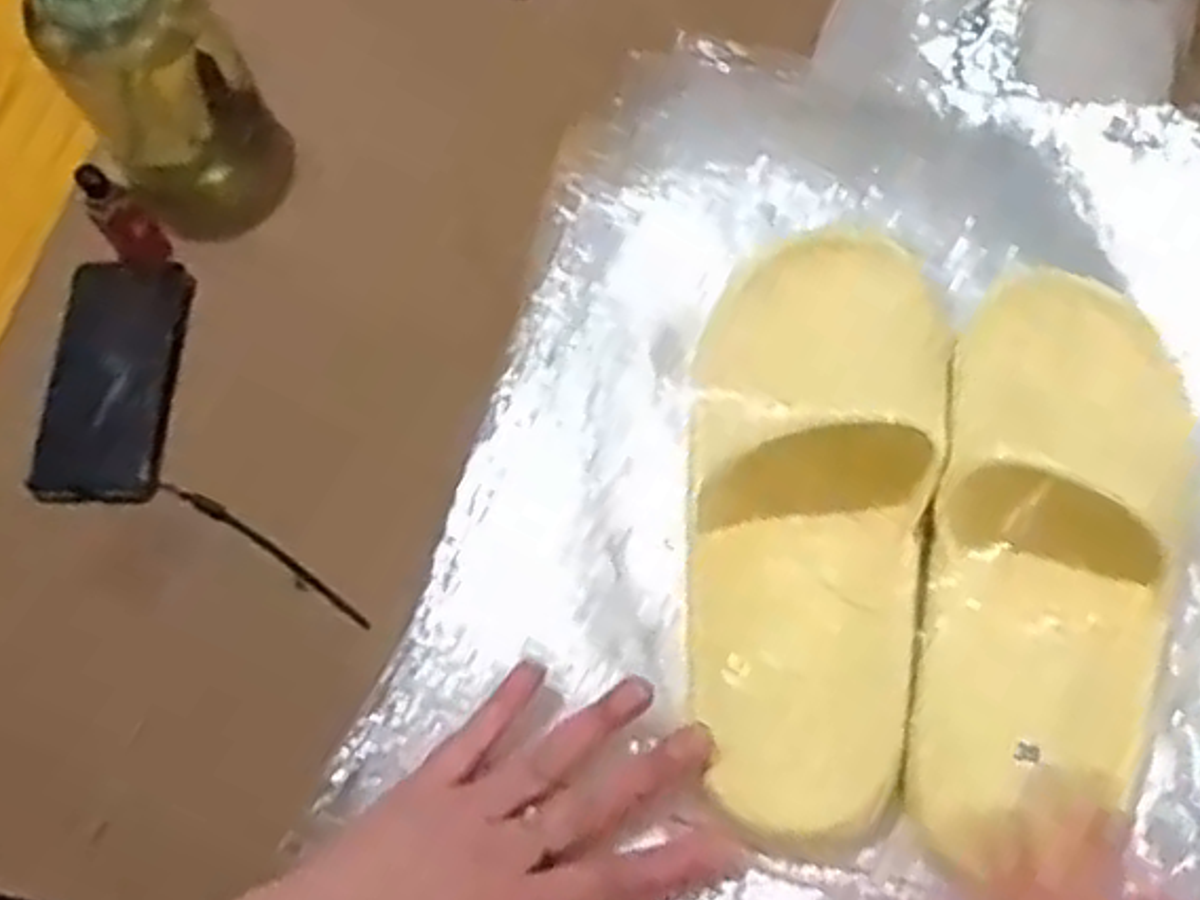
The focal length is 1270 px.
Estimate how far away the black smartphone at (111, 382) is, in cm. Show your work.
Edge pixels: (132, 260), (86, 504)
Actual size across the line of sight ≈ 16.3 cm
Apparent size = sqrt((132 - 86)^2 + (504 - 260)^2) = 248 px
Distance from the camera = focal length * actual size / apparent size = 1270 * 16.3 / 248 = 83.5 cm
